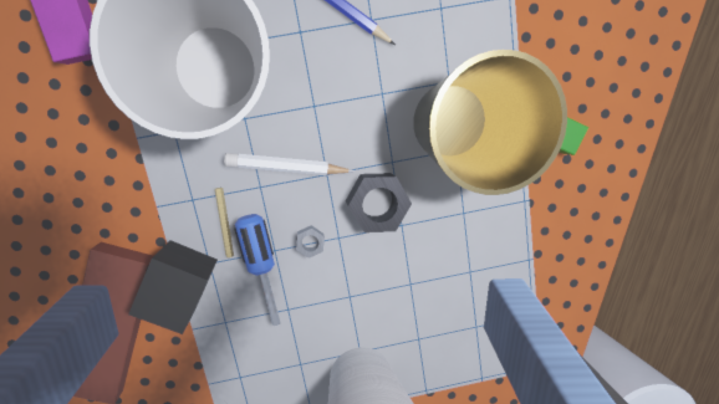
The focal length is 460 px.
Looking down the gripper's axis, the fingertips are behind the block @ [173, 286] by 167mm.
Centering the tool tip on the cup @ [494, 122] calls for a sideways translation of 113mm to the right.
Viewed through the wrist-mounted camera, the cup @ [179, 46] is displaced vertically from the gripper's boresight by 49mm up.
